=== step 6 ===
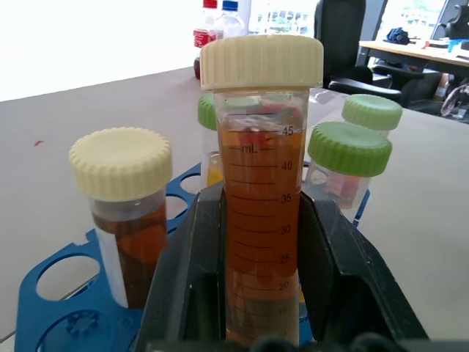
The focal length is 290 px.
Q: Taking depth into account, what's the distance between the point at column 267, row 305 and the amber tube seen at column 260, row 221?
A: 3 centimeters
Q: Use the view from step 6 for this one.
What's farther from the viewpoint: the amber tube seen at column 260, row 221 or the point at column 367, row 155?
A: the point at column 367, row 155
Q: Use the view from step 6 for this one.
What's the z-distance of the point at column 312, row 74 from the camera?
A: 7 centimeters
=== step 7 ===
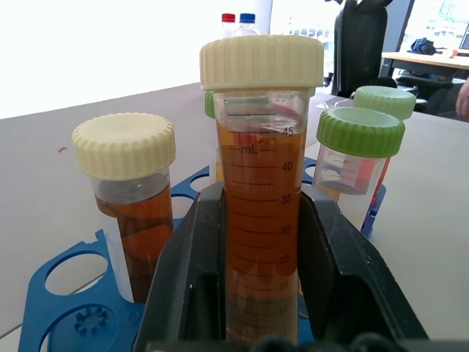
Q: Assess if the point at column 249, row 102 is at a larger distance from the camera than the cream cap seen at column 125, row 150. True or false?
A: false
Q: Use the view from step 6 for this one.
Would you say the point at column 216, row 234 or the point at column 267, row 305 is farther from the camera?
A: the point at column 267, row 305
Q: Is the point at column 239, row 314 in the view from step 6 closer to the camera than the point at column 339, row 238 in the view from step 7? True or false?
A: false
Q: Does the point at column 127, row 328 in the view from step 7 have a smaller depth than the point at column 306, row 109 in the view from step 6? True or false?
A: false
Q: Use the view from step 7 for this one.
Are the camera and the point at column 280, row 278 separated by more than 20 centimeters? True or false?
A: false
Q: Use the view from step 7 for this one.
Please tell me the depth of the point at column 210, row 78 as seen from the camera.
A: 7 centimeters
